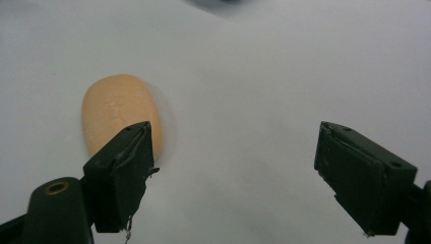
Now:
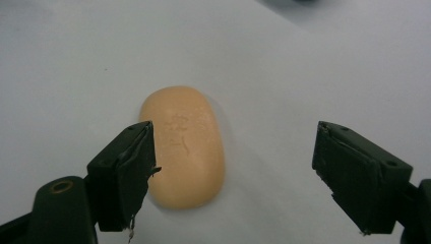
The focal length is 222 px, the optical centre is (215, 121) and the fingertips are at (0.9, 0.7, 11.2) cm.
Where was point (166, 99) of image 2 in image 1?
[108, 87]
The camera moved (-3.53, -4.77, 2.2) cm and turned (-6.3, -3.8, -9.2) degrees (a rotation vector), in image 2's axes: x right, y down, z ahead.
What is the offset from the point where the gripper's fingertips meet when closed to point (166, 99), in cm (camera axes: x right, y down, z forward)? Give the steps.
Same point in image 1: (108, 87)
Lens distortion: small
Corrected for the turn = (108, 87) rotated by (6.3, 3.8, 9.2) degrees = (132, 47)
Parallax in y = 47 - 99 = -52 px
Pixels from centre = 47 - 121 = -74 px
Depth = (focal length * move down - pixels from centre * move ahead) / parallax = (222 * (-4.77) - (-74) * 2.2) / (-52) = (-1058.94 - (-162.8)) / (-52) = -896.14 / (-52) = 17.2 cm
Right of the camera = (x - centre x) * depth / focal length = (166 - 215) * 17.2 / 222 = -3.8 cm
Down from the camera = (y - centre y) * depth / focal length = (99 - 121) * 17.2 / 222 = -1.7 cm
From the fingertips = (right, down, depth) - fingertips = (-3.8, -1.7, 17.2) - (0.9, 0.7, 11.2) = (-4.7, -2.4, 6.0) cm
Between the fingers? no
